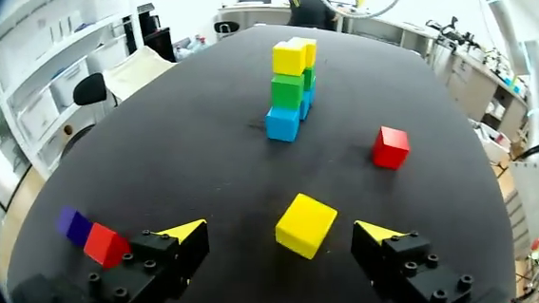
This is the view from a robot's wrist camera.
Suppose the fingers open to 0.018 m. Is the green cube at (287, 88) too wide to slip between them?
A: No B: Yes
B: Yes

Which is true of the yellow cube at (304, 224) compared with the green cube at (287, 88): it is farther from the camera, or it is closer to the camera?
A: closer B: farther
A: closer

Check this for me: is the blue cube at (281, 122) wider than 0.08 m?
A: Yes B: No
B: No

